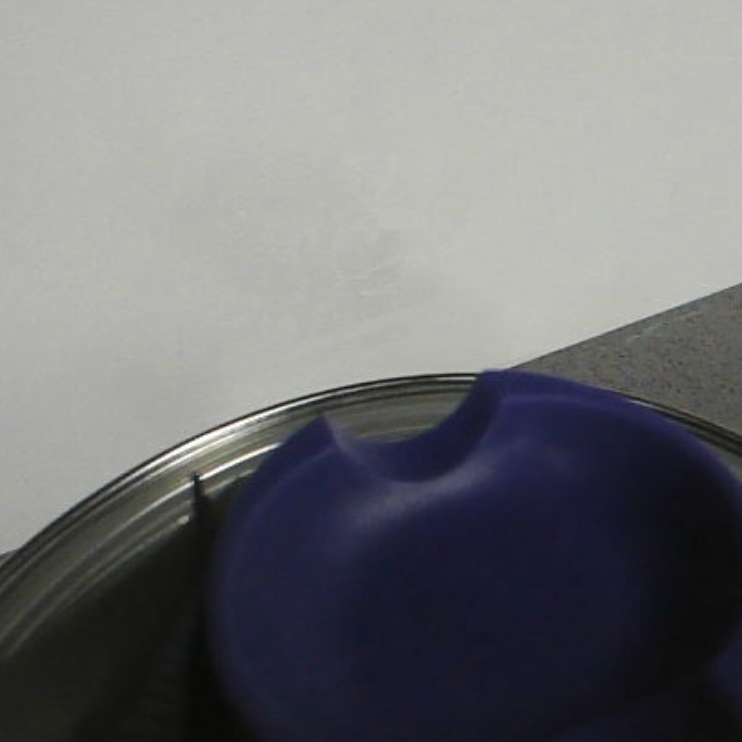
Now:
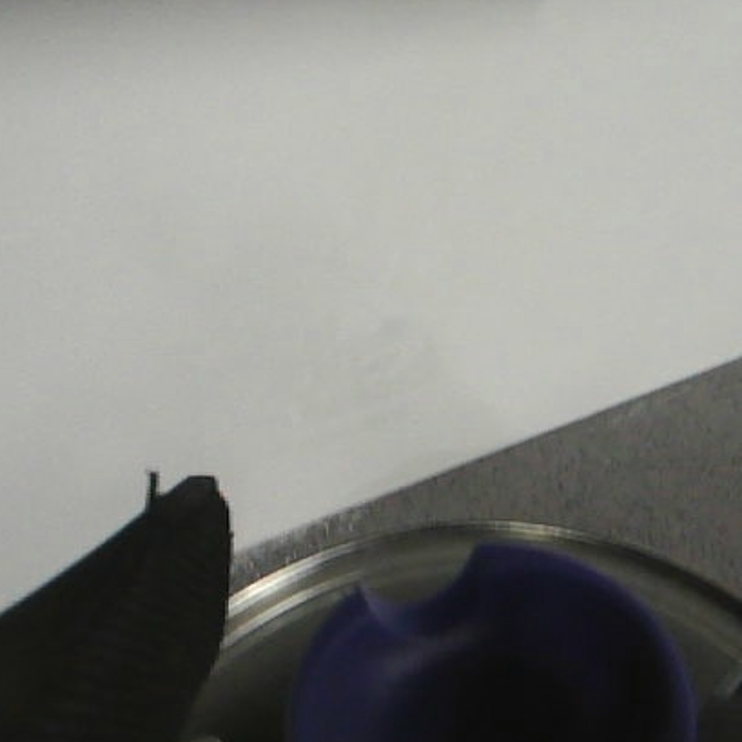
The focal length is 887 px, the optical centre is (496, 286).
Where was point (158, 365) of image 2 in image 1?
[141, 271]
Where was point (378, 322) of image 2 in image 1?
[377, 230]
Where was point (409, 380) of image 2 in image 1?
[411, 294]
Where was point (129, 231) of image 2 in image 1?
[102, 121]
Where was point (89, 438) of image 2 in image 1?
[70, 349]
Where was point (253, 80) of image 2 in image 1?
out of view
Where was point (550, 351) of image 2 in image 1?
[561, 265]
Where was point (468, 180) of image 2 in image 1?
[473, 75]
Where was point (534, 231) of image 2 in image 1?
[544, 134]
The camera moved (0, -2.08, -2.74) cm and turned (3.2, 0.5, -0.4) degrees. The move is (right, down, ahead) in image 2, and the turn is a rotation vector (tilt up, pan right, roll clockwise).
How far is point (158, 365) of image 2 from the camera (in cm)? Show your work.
Same point in image 1: (141, 271)
Lens distortion: small
With the camera's turn undone = (141, 271) rotated by (-3.2, -0.5, 0.4) degrees = (132, 318)
Disparity in y = 318 − 365 = -47 px
Pixels from centre = 318 − 286 = 32 px
Depth = (focal length × move down − pixels from centre × move ahead) ÷ disparity = (887 × (-2.08) − 32 × (-2.74)) ÷ (-47) = (-1844.96 − (-87.68)) ÷ (-47) = -1757.28 ÷ (-47) = 37.4 cm
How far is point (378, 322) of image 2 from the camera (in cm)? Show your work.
Same point in image 1: (377, 230)
Lens distortion: small
With the camera's turn undone = (377, 230) rotated by (-3.2, -0.5, 0.4) degrees = (370, 279)
Disparity in y = 279 − 322 = -43 px
Pixels from centre = 279 − 286 = -7 px
Depth = (focal length × move down − pixels from centre × move ahead) ÷ disparity = (887 × (-2.08) − (-7) × (-2.74)) ÷ (-43) = (-1844.96 − 19.18) ÷ (-43) = -1864.14 ÷ (-43) = 43.4 cm
